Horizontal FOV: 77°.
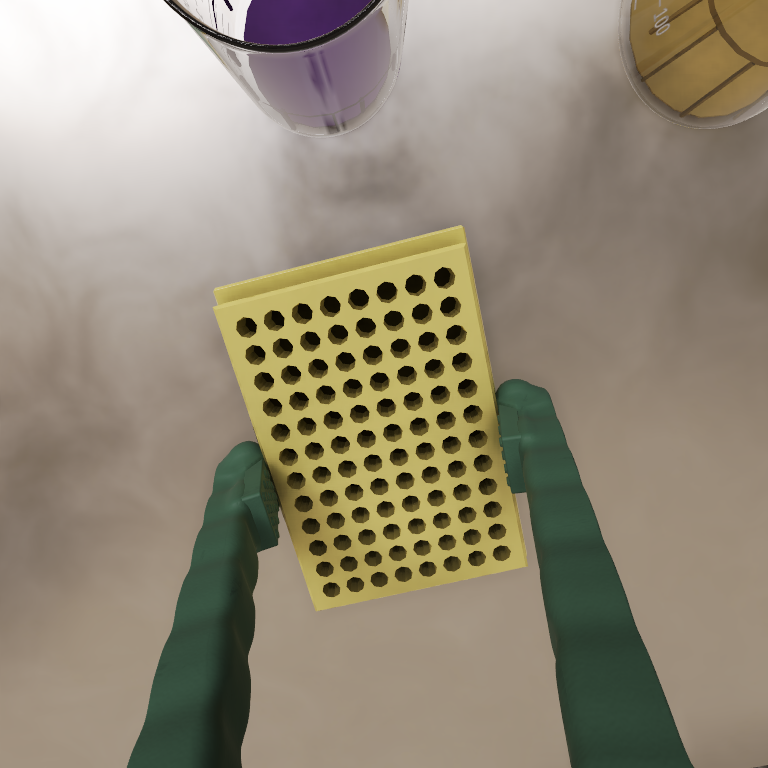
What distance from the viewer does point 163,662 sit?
0.270ft

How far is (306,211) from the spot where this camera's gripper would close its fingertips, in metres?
0.111

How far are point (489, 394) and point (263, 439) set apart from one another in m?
0.076

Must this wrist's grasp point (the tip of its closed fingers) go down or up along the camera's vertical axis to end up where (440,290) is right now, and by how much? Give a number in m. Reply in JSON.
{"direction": "up", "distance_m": 0.050}

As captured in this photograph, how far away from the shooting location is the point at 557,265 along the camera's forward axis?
0.718ft

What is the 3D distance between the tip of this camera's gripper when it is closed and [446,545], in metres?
0.043

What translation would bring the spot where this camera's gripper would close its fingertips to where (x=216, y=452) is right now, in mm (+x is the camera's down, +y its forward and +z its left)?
(13, 69, 85)

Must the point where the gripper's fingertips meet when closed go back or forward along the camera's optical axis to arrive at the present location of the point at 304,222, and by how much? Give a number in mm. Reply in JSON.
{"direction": "forward", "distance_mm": 41}

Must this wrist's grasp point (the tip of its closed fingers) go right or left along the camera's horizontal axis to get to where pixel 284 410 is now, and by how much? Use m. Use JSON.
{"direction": "left", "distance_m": 0.033}

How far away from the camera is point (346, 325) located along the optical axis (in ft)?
0.489

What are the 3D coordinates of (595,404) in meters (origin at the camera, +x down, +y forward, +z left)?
(0.010, 0.237, -0.105)

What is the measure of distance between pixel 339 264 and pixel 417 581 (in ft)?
0.378

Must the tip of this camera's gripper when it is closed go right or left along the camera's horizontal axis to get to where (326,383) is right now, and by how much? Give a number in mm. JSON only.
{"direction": "left", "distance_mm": 19}

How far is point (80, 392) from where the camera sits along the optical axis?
0.233 m

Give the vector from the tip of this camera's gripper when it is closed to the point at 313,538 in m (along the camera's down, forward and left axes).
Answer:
(0.033, -0.003, 0.025)

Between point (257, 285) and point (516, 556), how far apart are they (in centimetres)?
13.0

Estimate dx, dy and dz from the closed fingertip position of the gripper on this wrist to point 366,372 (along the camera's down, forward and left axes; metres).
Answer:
(-0.025, -0.019, 0.006)

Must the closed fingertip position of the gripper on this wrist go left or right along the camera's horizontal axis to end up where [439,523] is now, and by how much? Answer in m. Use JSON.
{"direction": "right", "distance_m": 0.020}

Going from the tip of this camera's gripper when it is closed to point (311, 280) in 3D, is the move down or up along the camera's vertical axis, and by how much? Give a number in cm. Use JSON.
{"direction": "up", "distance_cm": 5.5}

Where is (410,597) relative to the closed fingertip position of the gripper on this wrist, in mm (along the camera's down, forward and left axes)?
(97, 94, -14)
